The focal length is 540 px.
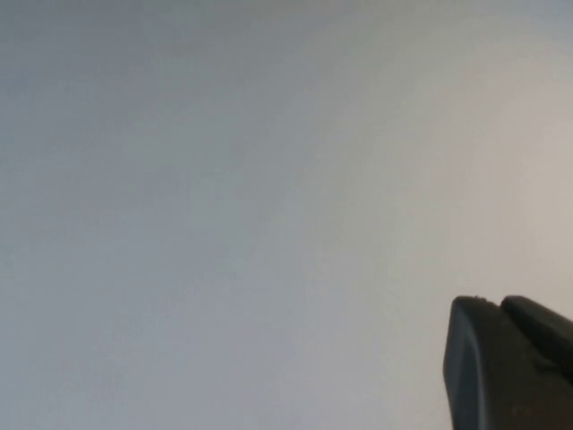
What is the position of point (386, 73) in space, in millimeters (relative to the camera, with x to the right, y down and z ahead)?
(94, -133, 484)

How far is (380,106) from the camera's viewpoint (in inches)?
18.74

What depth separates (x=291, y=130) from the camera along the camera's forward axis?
0.456m

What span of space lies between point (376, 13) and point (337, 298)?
10.35 inches

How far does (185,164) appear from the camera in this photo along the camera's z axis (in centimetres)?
43.3

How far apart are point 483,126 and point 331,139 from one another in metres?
0.141

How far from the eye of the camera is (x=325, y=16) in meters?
0.487

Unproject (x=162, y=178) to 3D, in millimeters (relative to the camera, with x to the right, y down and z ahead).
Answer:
(-93, -34, 427)

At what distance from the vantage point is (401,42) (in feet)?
1.622

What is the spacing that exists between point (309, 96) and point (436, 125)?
4.57 inches

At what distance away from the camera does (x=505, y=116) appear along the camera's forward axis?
495mm

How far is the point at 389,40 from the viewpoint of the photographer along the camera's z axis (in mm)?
493

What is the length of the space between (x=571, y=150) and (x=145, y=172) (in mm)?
378

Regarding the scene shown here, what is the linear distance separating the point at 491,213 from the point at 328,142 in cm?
15.3

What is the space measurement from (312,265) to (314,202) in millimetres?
52

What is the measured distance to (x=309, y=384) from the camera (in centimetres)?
40.9

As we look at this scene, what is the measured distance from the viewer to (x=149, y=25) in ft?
1.495

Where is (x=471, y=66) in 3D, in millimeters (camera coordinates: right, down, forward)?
(174, -143, 501)
